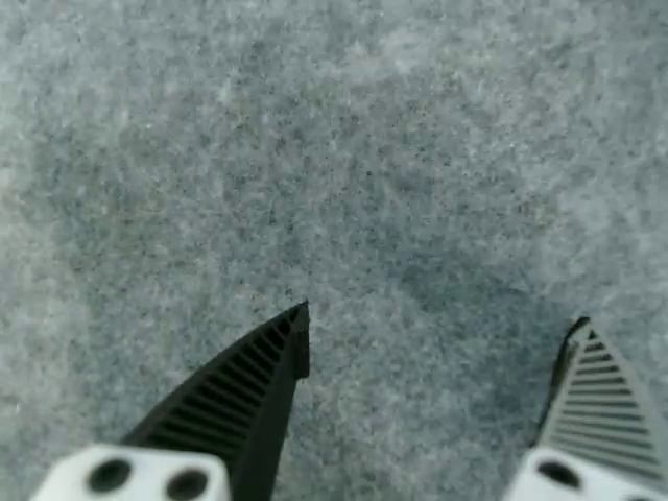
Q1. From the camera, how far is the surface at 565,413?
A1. It's 80 millimetres away.

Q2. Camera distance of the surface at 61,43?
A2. 146 millimetres from the camera.

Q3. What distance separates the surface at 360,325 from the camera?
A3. The depth is 128 millimetres.

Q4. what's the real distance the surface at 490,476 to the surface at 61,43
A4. Around 176 millimetres.

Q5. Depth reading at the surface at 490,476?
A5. I'd say 121 millimetres.

